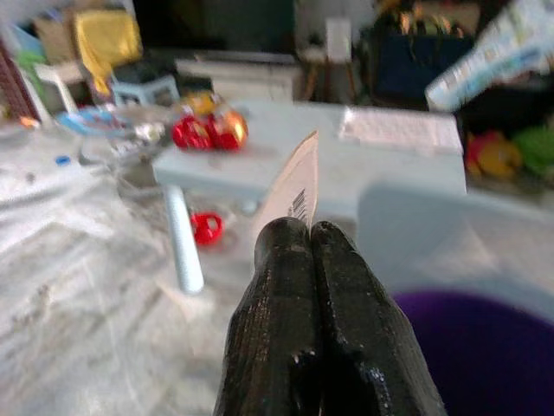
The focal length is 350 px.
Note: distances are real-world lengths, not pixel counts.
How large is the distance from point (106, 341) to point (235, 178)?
62.8 centimetres

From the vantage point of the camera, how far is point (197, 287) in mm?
1125

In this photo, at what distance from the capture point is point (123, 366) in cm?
94.9

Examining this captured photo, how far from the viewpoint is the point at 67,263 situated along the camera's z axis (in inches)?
49.49

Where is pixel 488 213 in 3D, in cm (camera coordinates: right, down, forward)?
(24.2, 0.7, 40.3)

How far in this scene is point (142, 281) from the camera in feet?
3.882

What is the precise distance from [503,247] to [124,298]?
3.508ft

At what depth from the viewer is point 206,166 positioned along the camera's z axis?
2.796 ft

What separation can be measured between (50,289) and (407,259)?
116.9 cm

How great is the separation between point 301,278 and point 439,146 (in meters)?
0.928

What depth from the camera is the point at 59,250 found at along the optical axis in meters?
1.312

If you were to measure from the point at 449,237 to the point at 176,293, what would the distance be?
0.922 meters

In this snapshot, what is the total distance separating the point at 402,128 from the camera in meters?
0.969

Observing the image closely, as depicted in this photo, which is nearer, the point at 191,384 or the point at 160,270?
the point at 191,384

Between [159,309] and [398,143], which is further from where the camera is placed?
[159,309]

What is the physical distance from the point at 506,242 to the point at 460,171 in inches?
17.74

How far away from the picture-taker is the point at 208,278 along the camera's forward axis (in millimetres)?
1182

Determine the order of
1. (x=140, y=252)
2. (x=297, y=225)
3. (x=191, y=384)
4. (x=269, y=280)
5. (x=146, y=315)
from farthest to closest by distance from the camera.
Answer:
(x=140, y=252), (x=146, y=315), (x=191, y=384), (x=297, y=225), (x=269, y=280)

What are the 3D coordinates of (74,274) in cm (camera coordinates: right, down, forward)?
(-71.0, 23.1, 121.4)

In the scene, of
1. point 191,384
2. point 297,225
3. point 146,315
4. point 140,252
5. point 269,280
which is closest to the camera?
point 269,280

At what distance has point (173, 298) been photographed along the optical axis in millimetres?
1122

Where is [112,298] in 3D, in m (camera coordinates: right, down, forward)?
(-0.535, 0.292, 1.123)
